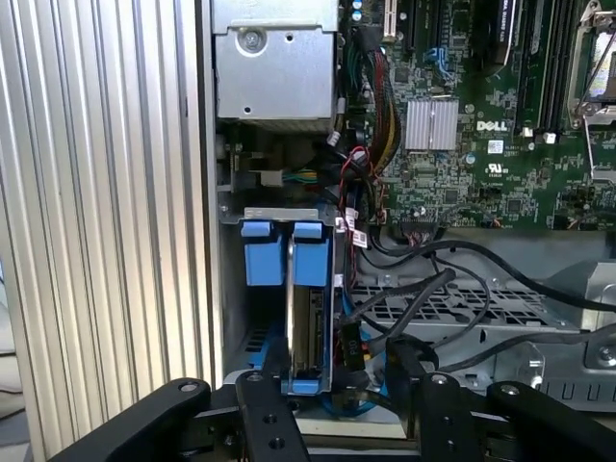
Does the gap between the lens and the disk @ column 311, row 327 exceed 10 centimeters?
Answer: Yes.
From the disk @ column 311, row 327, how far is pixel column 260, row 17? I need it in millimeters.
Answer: Looks like 181 millimeters.
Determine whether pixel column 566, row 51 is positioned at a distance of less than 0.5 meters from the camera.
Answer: Yes.
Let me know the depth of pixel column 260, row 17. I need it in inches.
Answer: It's roughly 7.7 inches from the lens.
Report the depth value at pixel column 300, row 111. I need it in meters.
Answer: It's about 0.205 meters away.
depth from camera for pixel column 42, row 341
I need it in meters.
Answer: Maybe 0.427 meters.
